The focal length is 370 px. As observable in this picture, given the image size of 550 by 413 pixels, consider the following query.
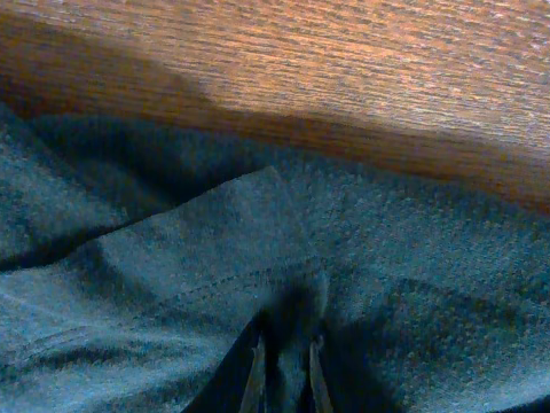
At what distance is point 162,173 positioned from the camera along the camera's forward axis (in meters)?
0.09

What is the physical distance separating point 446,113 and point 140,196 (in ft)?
0.27

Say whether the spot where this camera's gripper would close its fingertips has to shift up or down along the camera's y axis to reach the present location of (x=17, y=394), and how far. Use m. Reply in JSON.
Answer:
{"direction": "down", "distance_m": 0.018}

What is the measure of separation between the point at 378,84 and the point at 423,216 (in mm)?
35

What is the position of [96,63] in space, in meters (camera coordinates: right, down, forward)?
(-0.044, -0.035, 0.093)

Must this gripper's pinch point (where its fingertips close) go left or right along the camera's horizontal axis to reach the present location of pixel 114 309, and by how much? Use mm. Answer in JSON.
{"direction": "left", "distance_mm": 44}

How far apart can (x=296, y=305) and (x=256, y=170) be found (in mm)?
36

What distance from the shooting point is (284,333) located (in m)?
0.09

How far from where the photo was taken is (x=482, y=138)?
0.10 m

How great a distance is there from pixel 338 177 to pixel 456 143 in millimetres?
36

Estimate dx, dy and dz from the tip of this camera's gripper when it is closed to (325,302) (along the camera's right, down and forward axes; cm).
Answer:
(1.0, -0.9, 0.1)

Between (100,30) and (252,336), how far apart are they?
0.263ft

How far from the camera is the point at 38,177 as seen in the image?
0.09 metres

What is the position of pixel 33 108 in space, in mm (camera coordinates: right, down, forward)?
(-62, -25, 98)

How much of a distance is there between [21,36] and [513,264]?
13.5cm

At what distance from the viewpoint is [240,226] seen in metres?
0.09

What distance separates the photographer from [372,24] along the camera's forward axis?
3.48 inches

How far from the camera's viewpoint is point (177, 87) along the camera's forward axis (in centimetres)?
9.5

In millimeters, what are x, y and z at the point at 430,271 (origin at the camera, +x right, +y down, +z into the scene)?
(40, 17, 95)

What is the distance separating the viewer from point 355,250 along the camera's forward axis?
9.4 centimetres

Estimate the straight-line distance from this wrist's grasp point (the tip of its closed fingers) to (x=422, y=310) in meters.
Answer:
0.04

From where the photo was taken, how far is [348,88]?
9.4 centimetres
